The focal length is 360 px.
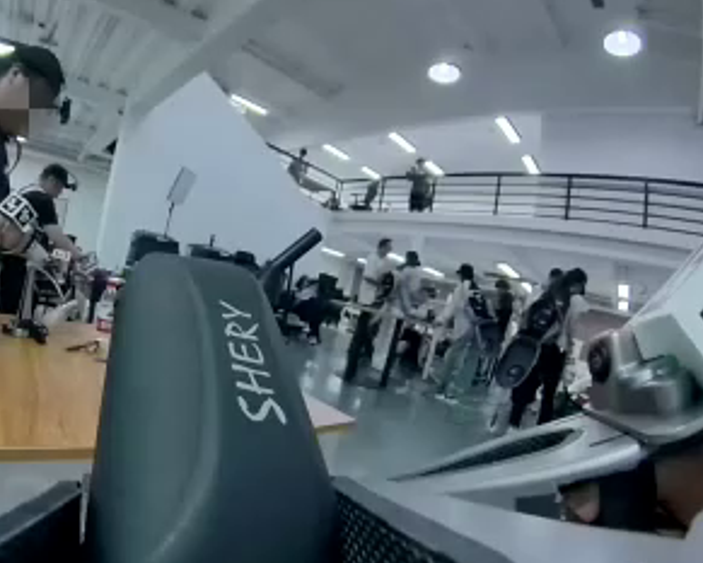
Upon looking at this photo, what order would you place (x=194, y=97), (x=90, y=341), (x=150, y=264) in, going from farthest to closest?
1. (x=194, y=97)
2. (x=90, y=341)
3. (x=150, y=264)

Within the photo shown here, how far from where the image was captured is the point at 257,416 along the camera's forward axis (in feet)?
0.30

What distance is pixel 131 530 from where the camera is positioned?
0.202 feet

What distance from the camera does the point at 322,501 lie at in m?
0.09

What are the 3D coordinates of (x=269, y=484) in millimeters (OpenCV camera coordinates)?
(-17, 51, 82)

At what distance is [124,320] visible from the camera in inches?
3.97

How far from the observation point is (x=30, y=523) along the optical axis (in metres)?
0.05

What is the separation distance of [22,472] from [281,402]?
2.045 feet

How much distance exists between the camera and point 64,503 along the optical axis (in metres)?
0.06

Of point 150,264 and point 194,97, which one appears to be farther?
point 194,97

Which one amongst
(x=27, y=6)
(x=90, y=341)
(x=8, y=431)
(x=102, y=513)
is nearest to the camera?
(x=102, y=513)

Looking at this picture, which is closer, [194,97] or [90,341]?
[90,341]

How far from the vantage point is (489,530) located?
78mm

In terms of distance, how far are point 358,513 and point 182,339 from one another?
7.1 cm

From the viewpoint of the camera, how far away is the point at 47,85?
0.75m

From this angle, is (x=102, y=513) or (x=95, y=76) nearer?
(x=102, y=513)

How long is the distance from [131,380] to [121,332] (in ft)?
0.06

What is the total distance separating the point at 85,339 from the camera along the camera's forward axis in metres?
1.03

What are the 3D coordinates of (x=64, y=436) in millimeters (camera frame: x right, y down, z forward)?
(-481, 279, 465)

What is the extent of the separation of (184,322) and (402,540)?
0.09 metres

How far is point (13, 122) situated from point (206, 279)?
1155 millimetres

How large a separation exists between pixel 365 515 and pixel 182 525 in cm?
4.9

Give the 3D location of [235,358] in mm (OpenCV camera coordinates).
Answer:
(-33, 23, 101)
